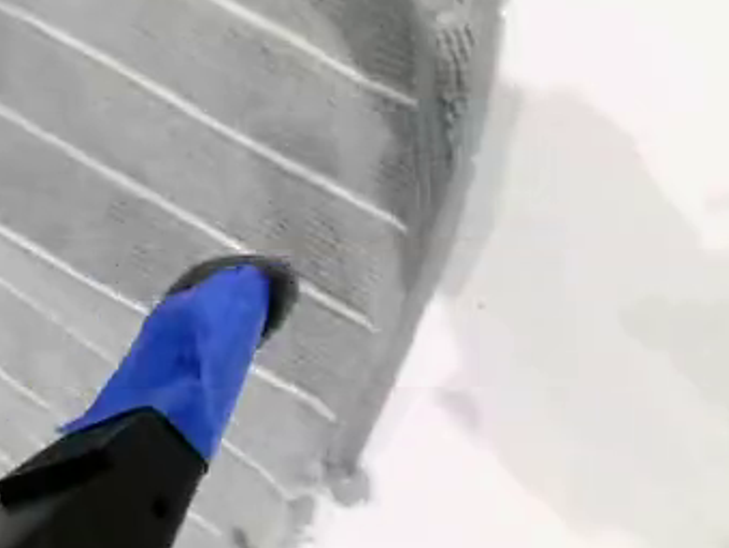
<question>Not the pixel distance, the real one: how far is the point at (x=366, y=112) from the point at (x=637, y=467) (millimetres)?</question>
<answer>85 millimetres.</answer>
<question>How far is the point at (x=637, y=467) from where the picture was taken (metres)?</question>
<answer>0.193 metres.</answer>
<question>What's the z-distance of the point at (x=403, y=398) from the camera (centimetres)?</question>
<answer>21.1 centimetres.</answer>
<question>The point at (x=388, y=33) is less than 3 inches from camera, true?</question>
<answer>No.</answer>
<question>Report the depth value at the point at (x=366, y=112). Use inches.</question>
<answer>7.2 inches.</answer>
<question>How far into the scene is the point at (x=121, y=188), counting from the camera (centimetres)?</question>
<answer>22.0 centimetres.</answer>
